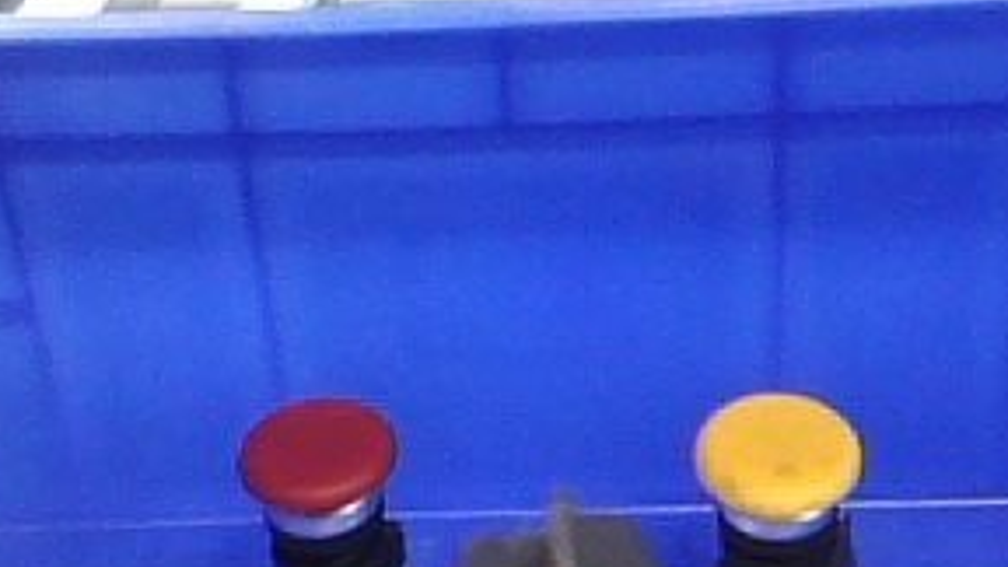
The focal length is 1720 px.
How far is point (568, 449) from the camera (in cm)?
49.3
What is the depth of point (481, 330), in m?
0.47
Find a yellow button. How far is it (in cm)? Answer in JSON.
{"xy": [782, 453], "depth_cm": 40.3}
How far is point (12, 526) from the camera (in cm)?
51.0
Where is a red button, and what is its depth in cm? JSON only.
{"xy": [323, 453], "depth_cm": 41.7}
